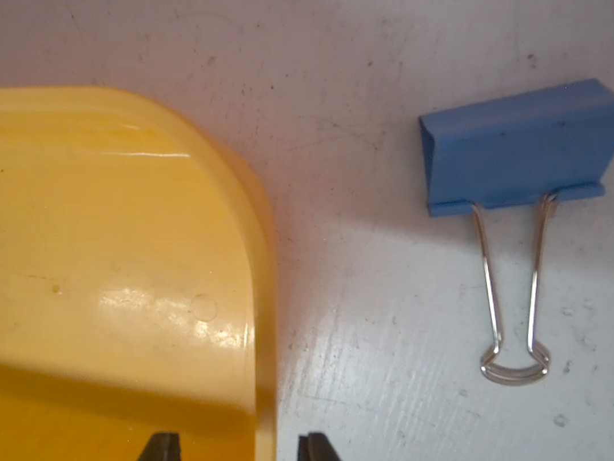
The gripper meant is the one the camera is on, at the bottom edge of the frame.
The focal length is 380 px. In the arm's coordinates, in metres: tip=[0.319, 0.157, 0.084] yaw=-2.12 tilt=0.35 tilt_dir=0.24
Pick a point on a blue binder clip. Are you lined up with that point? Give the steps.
Blue binder clip: pixel (517, 151)
Spot straight below the gripper: (264, 422)
Gap right in the picture ~ 0.067 m
Gap up in the picture ~ 0.068 m
Picture right, in the arm's axes = (cos(yaw), sin(yaw)) = (cos(-2.12), sin(-2.12)) = (-0.522, -0.853)
Picture up, in the arm's axes = (-sin(yaw), cos(yaw)) = (0.853, -0.522)
Move = gap right * picture right + gap up * picture up = 0.067 * (-0.522, -0.853) + 0.068 * (0.853, -0.522) = (0.023, -0.093) m
Target = tip + move = (0.319, 0.157) + (0.023, -0.093) = (0.342, 0.064) m
Length of the move = sqrt(0.023**2 + (-0.093)**2) = 0.096 m
Lined up (within 0.02 m)? 0.096 >= 0.02, so no
